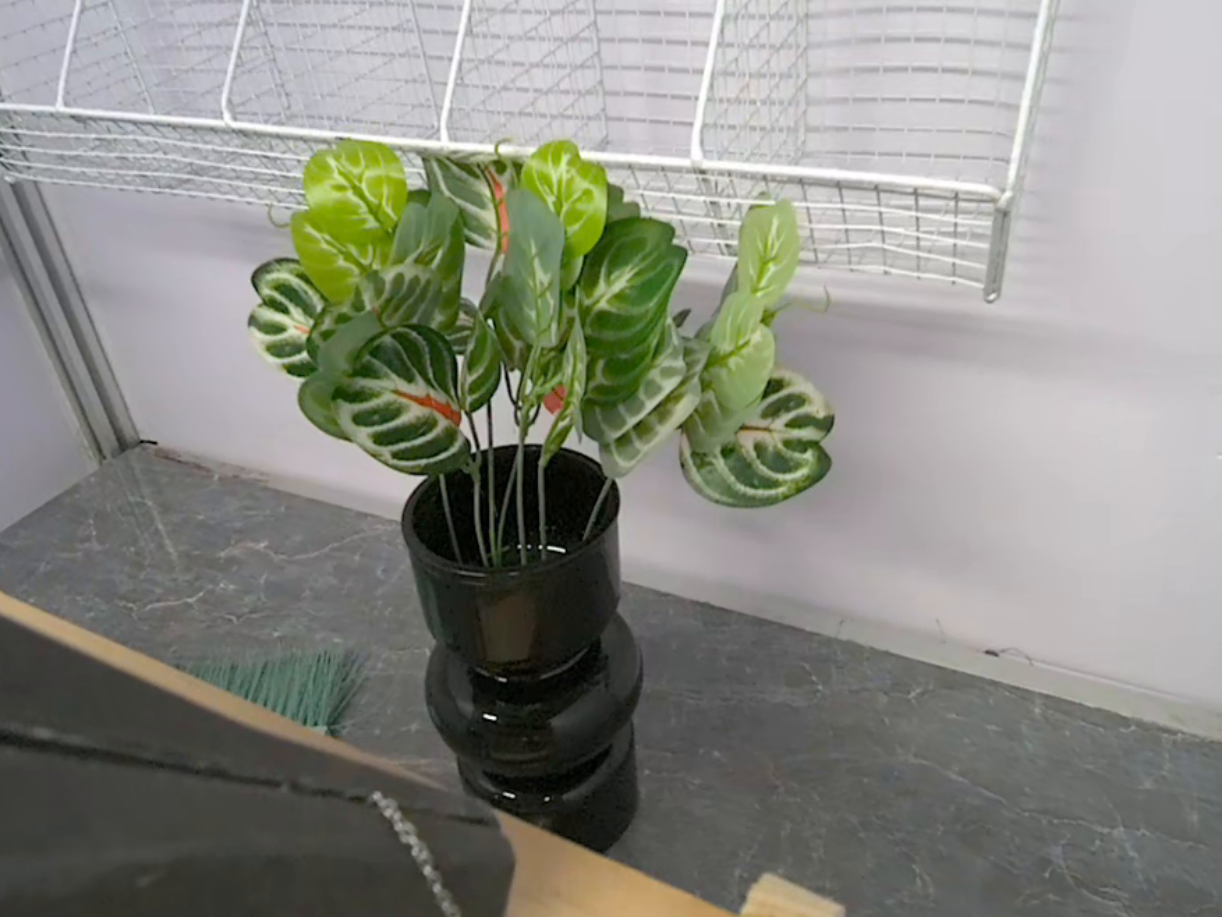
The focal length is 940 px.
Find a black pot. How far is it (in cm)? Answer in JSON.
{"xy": [538, 669], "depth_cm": 40.2}
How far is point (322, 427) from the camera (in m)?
0.339
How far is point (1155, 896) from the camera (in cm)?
44.6
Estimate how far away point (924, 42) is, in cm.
41.7
